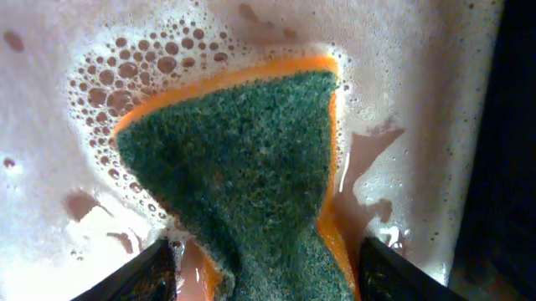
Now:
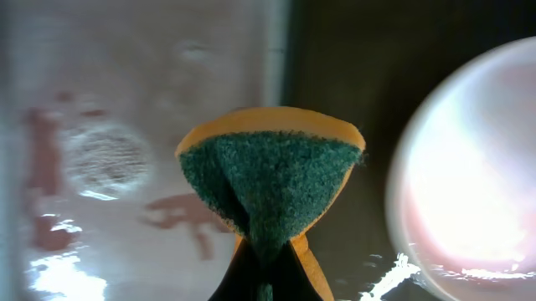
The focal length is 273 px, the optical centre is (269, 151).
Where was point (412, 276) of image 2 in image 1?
out of view
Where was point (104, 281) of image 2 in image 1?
out of view
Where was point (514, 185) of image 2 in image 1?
out of view
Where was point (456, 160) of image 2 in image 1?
out of view
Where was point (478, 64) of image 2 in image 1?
out of view
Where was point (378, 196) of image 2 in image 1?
out of view
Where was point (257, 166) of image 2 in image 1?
moved
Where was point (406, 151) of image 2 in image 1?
out of view
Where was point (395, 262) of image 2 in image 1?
out of view
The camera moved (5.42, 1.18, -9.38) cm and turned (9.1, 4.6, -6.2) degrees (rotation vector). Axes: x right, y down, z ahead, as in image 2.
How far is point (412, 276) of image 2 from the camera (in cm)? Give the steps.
In image 1: out of view, so can't triangulate
Depth ≈ 20.9 cm
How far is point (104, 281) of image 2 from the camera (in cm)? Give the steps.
In image 1: out of view, so can't triangulate
Depth ≈ 18.4 cm
